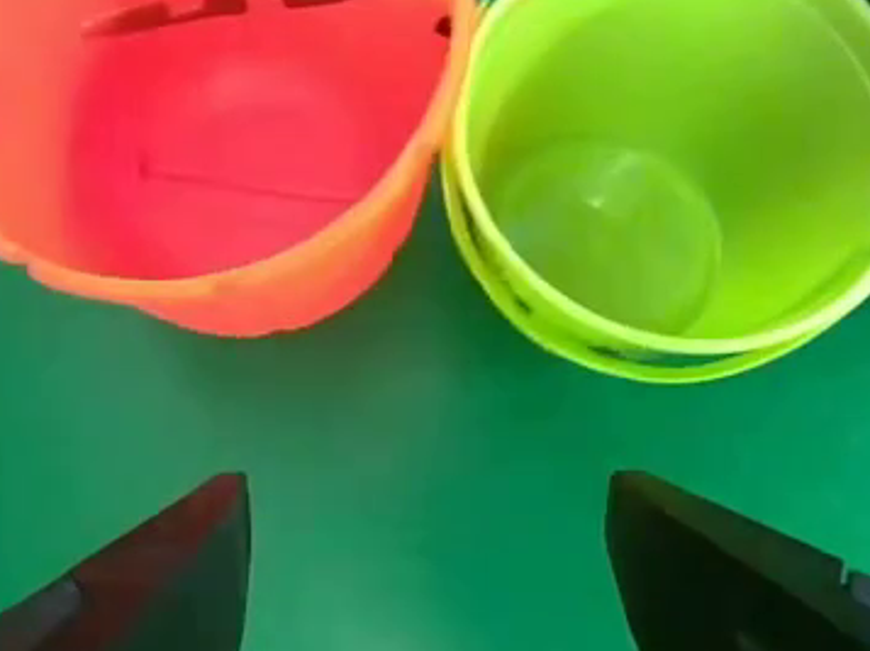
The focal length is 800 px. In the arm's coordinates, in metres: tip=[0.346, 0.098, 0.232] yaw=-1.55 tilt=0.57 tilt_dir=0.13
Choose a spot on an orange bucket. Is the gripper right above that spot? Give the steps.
Orange bucket: pixel (186, 110)
Where the gripper would land: (431, 525)
Offset right in the picture ≈ -0.111 m
Offset up in the picture ≈ 0.189 m
Picture right, in the arm's axes = (cos(yaw), sin(yaw)) = (cos(-1.55), sin(-1.55)) = (0.021, -1.000)
Picture up, in the arm's axes = (-sin(yaw), cos(yaw)) = (1.000, 0.021)
Move = offset right * picture right + offset up * picture up = -0.111 * (0.021, -1.000) + 0.189 * (1.000, 0.021) = (0.187, 0.115) m
Target = tip + move = (0.346, 0.098) + (0.187, 0.115) = (0.533, 0.213) m
Length of the move = sqrt(0.187^2 + 0.115^2) = 0.220 m
Lined up (within 0.02 m)? 0.220 >= 0.02, so no
